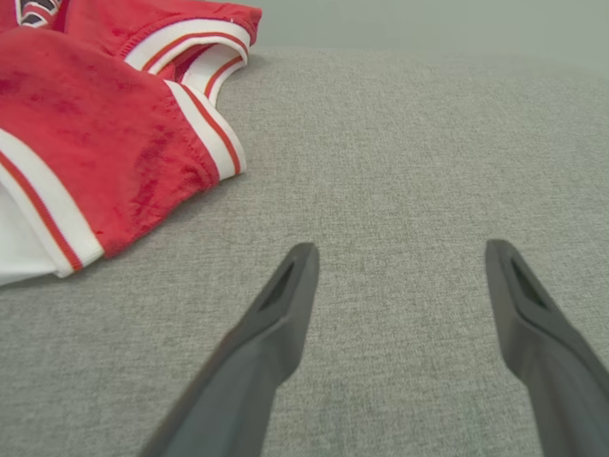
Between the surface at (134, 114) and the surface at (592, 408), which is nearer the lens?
surface at (592, 408)
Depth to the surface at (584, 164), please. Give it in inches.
9.6
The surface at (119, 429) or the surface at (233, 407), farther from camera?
surface at (119, 429)
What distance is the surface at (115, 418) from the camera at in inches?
5.8
